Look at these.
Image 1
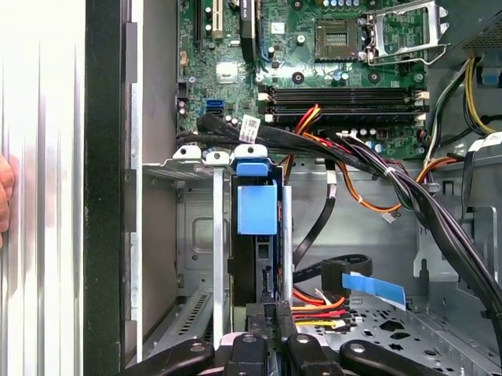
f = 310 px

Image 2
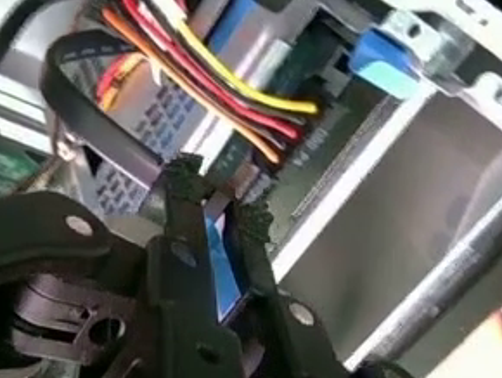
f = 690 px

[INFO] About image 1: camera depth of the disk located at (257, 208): 16.6 cm
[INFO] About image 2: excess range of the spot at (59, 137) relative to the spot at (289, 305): 13.2 cm
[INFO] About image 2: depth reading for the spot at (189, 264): 11.6 cm
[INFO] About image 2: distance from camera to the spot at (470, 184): 23.2 cm
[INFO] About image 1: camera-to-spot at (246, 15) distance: 23.9 cm
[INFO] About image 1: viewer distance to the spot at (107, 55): 15.3 cm
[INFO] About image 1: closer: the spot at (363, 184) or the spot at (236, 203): the spot at (236, 203)
